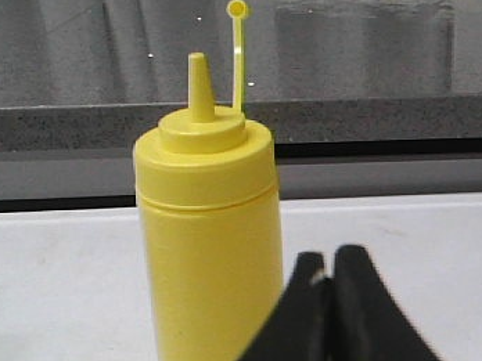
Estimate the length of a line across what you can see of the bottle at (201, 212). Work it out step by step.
Actual span: about 5.9 cm
Opposite edges: (140, 220), (277, 203)
Span in pixels = sqrt((277 - 140)^2 + (220 - 203)^2) = 138 px
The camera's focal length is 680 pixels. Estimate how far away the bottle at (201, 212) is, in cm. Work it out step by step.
Depth = focal length * actual span / span in pixels = 680 * 5.9 / 138 = 29.1 cm
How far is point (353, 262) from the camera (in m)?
0.107
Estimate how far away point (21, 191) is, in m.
0.601
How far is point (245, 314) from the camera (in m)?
0.303
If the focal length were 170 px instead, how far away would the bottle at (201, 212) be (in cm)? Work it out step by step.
Depth = focal length * actual span / span in pixels = 170 * 5.9 / 138 = 7.3 cm
